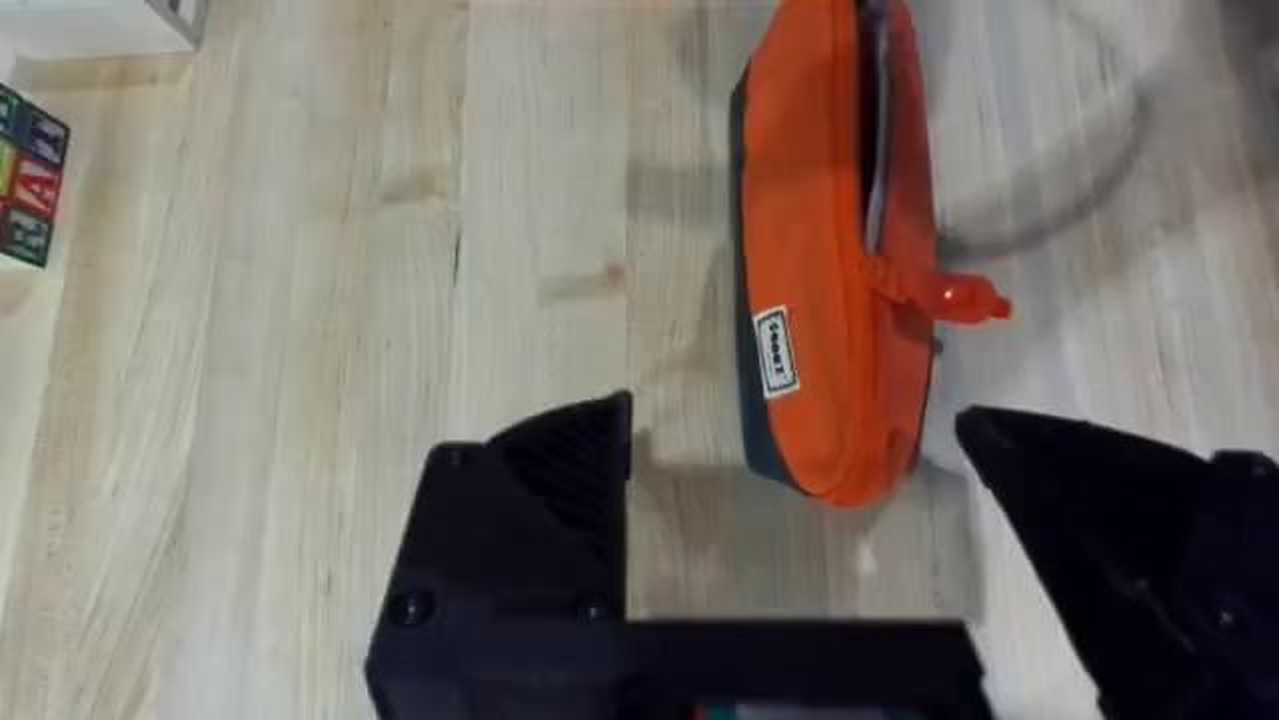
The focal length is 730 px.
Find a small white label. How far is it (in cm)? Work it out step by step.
Location: (780, 377)
Edge pixels: (767, 310), (782, 395)
Size in the image = sqrt((782 - 767)^2 + (395 - 310)^2) = 86 px
Real size ≈ 3.7 cm
Depth = focal length * real size / size in the image = 730 * 3.7 / 86 = 31.4 cm
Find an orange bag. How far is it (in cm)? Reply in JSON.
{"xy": [846, 291], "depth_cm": 25.9}
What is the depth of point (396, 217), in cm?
39.6
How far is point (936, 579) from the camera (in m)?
0.33
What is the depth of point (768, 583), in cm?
33.2
